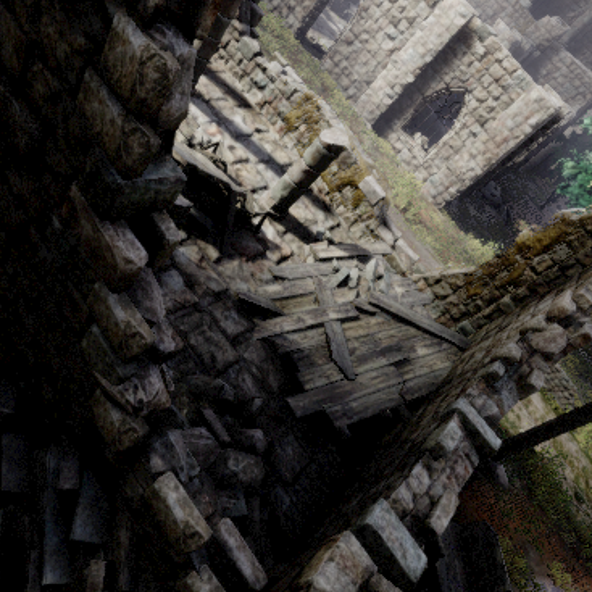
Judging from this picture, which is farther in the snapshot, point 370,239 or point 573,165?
point 573,165

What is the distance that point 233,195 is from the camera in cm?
975

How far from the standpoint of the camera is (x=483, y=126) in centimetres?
2273

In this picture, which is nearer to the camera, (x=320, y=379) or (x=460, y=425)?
(x=460, y=425)

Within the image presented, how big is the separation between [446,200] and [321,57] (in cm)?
990

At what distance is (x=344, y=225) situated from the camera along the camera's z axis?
13.5 m

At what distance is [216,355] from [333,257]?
14.0ft

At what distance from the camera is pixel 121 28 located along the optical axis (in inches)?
125

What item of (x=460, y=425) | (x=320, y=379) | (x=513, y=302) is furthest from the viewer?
(x=513, y=302)

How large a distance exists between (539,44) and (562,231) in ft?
109

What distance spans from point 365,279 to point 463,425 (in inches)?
186

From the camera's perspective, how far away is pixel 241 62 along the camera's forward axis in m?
14.1

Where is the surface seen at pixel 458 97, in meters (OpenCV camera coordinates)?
(9.52, -11.58, 32.02)

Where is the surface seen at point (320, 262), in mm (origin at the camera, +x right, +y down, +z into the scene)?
(491, -687, 11216)

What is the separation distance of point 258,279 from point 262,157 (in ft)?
13.6

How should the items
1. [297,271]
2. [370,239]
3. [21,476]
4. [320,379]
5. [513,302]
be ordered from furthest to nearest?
1. [370,239]
2. [513,302]
3. [297,271]
4. [320,379]
5. [21,476]

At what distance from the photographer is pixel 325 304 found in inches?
402

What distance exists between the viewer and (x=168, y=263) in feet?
28.3

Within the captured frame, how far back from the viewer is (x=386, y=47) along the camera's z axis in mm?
23815

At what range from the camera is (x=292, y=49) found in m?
24.4

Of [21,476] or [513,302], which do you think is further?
[513,302]

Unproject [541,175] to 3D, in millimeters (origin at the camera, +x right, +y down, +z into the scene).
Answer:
(26751, -13019, 59430)

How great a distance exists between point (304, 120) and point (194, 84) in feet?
9.58
